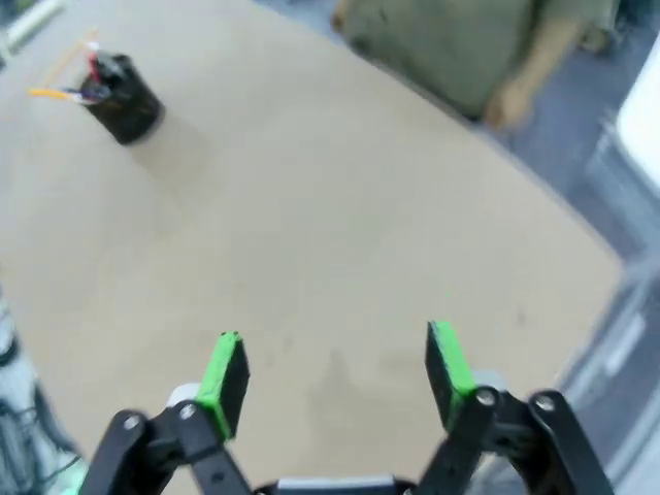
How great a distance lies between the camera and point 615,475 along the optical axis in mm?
987

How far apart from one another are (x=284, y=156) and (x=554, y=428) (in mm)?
377

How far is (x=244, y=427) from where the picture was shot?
32.9cm

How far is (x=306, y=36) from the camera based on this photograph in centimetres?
45.8

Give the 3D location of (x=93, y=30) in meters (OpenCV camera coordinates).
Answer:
(-0.470, -0.444, 0.536)

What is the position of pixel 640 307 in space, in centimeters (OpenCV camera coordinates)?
(129.6, 22.1, 116.7)

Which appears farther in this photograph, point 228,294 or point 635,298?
point 635,298

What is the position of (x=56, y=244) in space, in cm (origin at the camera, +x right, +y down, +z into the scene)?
(-36.5, -1.3, 40.4)

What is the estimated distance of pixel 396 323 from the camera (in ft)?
1.129

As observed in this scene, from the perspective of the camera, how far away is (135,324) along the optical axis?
0.365 meters

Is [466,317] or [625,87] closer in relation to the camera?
[466,317]

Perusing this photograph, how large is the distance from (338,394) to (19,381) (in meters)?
0.634

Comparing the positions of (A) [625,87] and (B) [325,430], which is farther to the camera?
(A) [625,87]

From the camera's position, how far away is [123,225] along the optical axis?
39.9 cm

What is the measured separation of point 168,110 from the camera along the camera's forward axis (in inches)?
17.40

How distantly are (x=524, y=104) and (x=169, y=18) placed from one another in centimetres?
63.5

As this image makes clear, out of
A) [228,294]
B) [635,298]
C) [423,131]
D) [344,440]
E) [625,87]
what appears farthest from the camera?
[625,87]

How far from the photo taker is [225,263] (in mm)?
375

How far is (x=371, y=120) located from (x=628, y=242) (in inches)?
58.39

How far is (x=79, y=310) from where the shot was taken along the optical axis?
37.6 cm

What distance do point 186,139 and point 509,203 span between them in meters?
0.384

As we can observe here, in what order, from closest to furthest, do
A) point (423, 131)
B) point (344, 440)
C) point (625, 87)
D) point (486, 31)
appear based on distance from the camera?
point (344, 440) → point (423, 131) → point (486, 31) → point (625, 87)

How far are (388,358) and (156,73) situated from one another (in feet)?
1.630
